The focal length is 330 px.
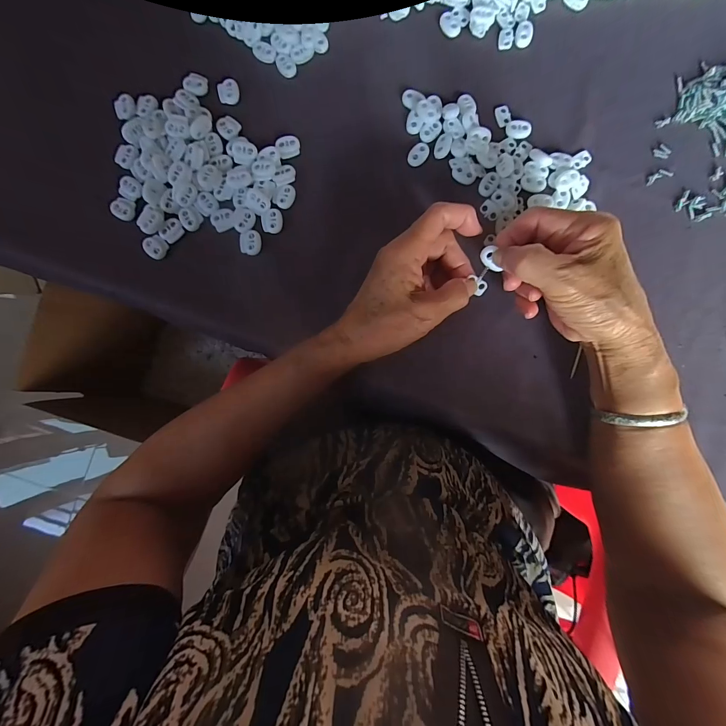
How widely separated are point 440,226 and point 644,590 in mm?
307

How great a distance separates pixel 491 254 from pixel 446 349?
0.099 metres

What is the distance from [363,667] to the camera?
0.504 ft

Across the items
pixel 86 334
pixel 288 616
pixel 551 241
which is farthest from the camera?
pixel 86 334

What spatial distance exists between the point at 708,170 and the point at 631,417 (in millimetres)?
259

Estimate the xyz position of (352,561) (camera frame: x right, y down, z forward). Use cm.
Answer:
(-0.7, 12.4, 20.9)

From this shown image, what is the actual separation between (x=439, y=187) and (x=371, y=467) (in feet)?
0.867

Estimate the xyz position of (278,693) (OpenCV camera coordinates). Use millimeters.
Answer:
(-36, 142, 144)

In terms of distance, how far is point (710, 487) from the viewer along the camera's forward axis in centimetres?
24.7

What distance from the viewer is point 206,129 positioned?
310mm

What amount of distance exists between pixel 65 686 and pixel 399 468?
0.739 ft

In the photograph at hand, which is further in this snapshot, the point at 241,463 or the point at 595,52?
the point at 595,52

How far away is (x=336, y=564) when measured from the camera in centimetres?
20.5

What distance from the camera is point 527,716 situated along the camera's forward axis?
0.522ft

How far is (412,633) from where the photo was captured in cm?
17.5

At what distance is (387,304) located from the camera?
23.9 cm

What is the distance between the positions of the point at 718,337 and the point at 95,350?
95.9 centimetres

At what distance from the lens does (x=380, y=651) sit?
0.526ft

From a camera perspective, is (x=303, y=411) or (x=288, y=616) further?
(x=303, y=411)

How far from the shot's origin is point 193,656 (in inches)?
6.43

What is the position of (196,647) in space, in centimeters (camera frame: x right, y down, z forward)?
(-8.4, 14.3, 16.8)

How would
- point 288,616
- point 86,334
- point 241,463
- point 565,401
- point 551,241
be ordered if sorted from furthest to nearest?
point 86,334, point 565,401, point 241,463, point 551,241, point 288,616

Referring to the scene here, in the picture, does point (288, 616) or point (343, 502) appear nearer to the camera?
point (288, 616)
